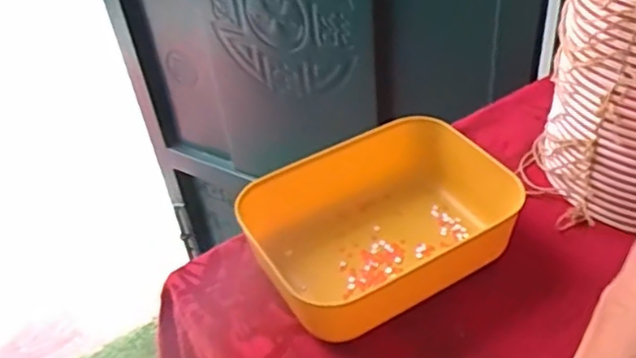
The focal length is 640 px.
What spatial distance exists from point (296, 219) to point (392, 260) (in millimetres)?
83

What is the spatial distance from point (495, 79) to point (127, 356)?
3.450ft

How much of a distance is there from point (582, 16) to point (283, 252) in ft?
0.913

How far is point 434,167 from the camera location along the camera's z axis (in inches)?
21.45

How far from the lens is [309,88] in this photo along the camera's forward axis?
3.119 ft

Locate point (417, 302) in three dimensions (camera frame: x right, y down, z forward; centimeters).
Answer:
(7.1, 8.8, 44.9)

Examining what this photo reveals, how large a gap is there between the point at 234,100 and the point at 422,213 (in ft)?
2.113

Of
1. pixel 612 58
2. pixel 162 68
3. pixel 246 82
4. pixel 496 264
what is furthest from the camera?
pixel 162 68

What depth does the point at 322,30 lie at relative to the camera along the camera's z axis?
85.8 centimetres

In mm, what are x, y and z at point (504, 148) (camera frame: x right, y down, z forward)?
(172, -28, 581)

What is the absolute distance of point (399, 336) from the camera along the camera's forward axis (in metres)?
0.441

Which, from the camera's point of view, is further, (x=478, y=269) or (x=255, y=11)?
(x=255, y=11)

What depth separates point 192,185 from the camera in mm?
1381

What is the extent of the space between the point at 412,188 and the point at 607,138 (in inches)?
6.36

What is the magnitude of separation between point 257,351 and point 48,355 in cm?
136.5

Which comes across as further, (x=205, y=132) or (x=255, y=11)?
(x=205, y=132)

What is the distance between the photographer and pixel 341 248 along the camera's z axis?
0.505 meters

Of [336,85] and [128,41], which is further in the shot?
[128,41]

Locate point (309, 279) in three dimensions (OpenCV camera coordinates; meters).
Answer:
(-0.007, 0.076, 0.483)

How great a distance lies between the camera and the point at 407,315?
1.472 feet

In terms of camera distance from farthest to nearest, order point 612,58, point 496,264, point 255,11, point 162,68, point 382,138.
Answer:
point 162,68
point 255,11
point 382,138
point 496,264
point 612,58

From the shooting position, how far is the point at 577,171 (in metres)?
0.497

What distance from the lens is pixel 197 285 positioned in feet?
1.616
